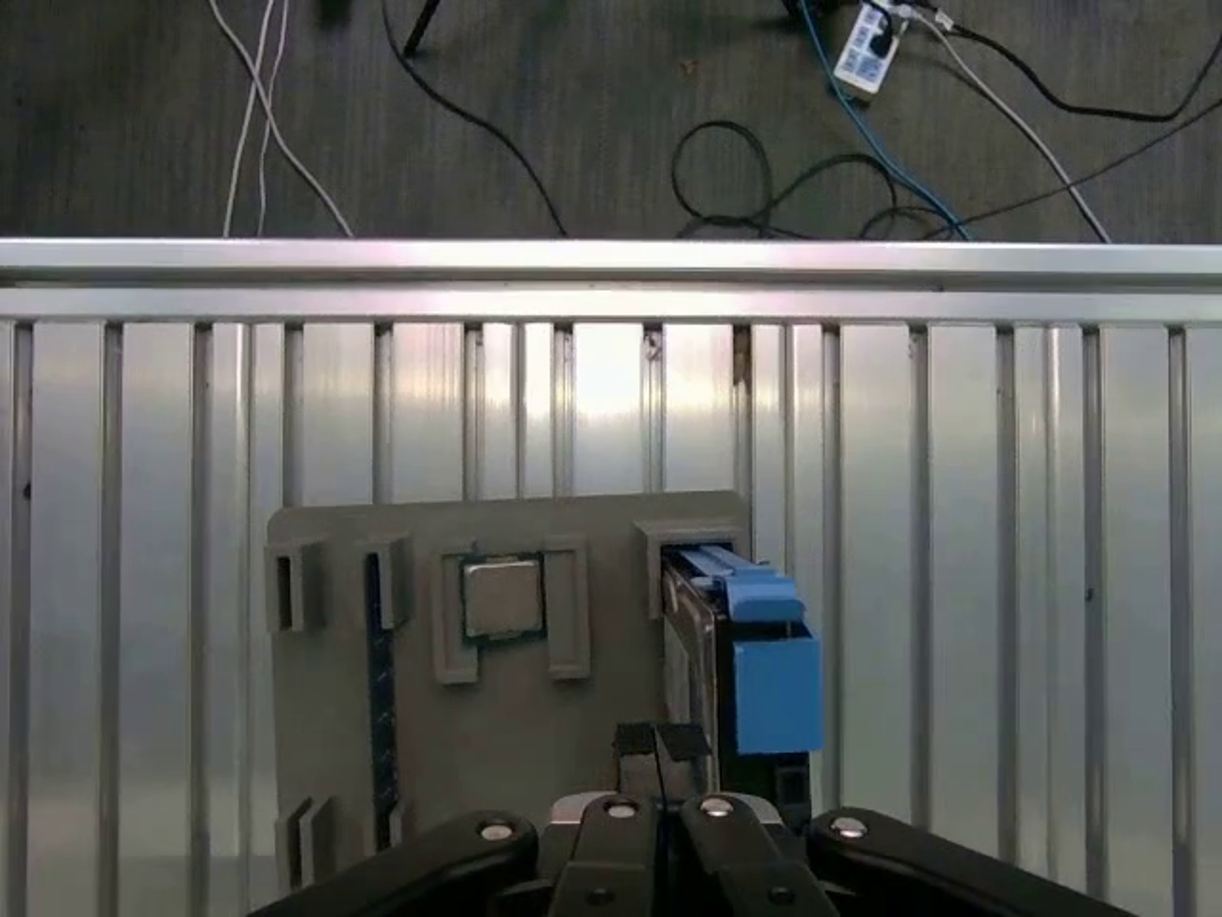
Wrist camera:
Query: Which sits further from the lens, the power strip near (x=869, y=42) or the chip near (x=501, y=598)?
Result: the power strip
